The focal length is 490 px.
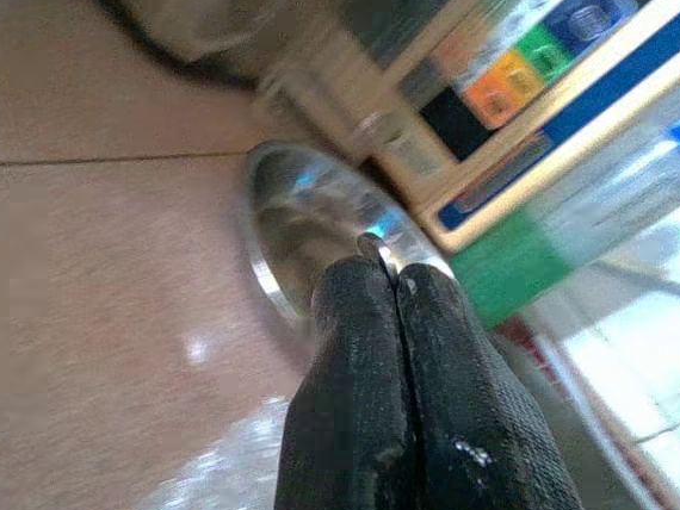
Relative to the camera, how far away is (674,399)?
18.76 inches

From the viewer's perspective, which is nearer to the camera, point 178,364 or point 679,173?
point 178,364

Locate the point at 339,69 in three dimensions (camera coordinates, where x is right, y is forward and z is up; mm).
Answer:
(0, 309, 119)

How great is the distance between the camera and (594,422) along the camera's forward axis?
0.44 m

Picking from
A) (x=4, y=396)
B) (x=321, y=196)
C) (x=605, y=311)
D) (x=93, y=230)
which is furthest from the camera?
(x=605, y=311)

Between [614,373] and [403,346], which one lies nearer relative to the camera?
[403,346]

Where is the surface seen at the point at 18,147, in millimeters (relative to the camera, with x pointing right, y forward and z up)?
(-104, 159, 35)

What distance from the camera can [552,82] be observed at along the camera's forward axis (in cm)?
29.4

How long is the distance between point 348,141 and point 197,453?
0.23 meters

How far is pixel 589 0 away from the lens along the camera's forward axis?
27.6cm

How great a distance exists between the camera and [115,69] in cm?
22.0

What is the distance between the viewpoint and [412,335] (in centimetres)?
7.2

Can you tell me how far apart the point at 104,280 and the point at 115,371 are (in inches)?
1.23

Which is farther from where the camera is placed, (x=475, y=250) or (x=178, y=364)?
(x=475, y=250)

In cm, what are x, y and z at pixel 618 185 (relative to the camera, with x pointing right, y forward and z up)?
(17.2, 28.8, 4.3)

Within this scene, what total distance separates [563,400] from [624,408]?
4.61 inches

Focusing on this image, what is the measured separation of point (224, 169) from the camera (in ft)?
0.78

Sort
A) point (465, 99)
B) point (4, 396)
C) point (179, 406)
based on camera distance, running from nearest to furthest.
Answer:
1. point (4, 396)
2. point (179, 406)
3. point (465, 99)

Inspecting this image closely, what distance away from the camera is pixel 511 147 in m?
0.31

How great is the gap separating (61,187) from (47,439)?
0.09 m

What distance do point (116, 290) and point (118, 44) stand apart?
0.469ft

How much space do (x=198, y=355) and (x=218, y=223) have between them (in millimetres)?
69

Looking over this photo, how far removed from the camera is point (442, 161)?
332mm
